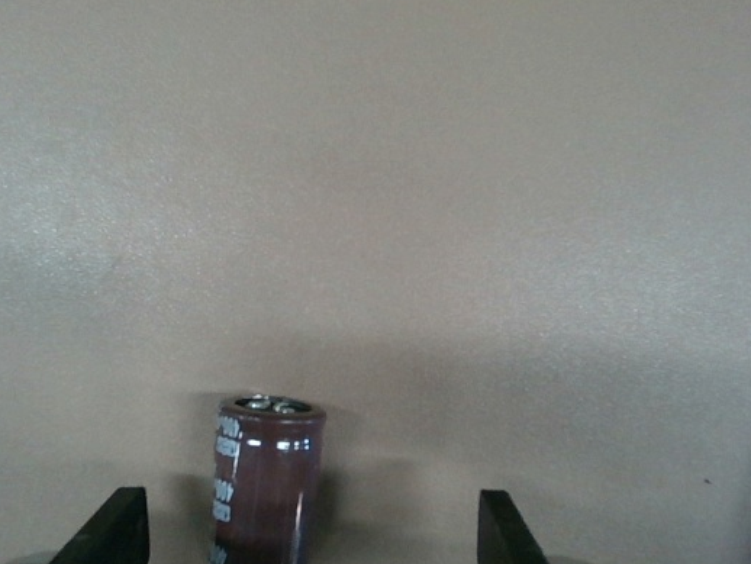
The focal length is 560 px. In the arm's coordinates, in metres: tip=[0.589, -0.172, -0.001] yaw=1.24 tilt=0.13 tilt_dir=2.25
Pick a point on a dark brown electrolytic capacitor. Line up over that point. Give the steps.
Dark brown electrolytic capacitor: pixel (266, 519)
Where the gripper would land: (312, 520)
Error right in the image ~ -0.012 m
Error up in the image ~ 0.008 m
Image right, in the arm's axes = (cos(yaw), sin(yaw)) = (cos(1.24), sin(1.24)) = (0.325, 0.946)
Image up, in the arm's axes = (-sin(yaw), cos(yaw)) = (-0.946, 0.325)
Move = error right * image right + error up * image up = -0.012 * (0.325, 0.946) + 0.008 * (-0.946, 0.325) = (-0.011, -0.009) m
New position = tip + move = (0.589, -0.172) + (-0.011, -0.009) = (0.578, -0.181) m
Distance to move = sqrt((-0.011)**2 + (-0.009)**2) = 0.014 m
Lined up to begin with (within 0.02 m)? 0.014 < 0.02, so yes
